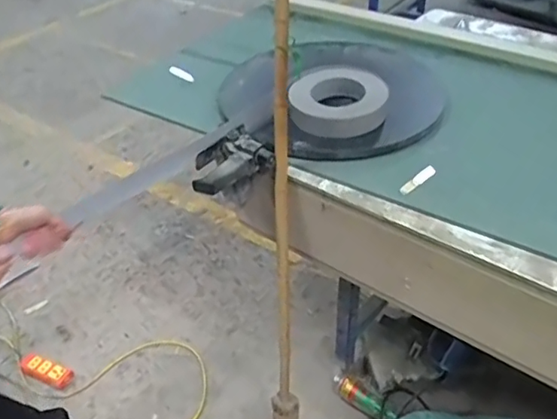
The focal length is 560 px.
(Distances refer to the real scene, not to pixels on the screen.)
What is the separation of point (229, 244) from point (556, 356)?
1.309 meters

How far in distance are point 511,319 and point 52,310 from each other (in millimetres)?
1447

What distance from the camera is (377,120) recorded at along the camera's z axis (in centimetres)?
107.9

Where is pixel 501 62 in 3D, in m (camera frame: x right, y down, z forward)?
(0.555, -0.364, 1.384)

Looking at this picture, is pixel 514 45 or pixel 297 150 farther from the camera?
pixel 514 45

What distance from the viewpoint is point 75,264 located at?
76.65 inches

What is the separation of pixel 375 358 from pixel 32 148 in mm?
1768

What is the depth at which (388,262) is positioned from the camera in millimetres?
990

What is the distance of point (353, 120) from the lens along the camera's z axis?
1.072 metres

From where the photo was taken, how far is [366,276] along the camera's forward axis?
1.045 m

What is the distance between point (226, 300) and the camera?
1830mm

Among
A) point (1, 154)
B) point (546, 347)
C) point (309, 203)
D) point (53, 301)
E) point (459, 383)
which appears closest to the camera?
point (546, 347)

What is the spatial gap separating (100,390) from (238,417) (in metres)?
0.398

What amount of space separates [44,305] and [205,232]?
1.951 feet

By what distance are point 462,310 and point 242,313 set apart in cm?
90.1

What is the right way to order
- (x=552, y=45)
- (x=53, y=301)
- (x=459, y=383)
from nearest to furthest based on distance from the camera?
(x=552, y=45) < (x=459, y=383) < (x=53, y=301)

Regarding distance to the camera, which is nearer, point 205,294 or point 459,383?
point 459,383

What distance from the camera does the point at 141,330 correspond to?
1.731 metres

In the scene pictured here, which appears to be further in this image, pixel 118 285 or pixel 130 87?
pixel 118 285

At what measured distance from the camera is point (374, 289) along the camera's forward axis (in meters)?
1.050

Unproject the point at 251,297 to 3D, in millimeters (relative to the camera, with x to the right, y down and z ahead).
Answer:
(-90, 288, 1831)

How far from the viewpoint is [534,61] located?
134.3cm

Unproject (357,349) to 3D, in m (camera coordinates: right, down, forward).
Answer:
(0.217, 0.385, 1.534)
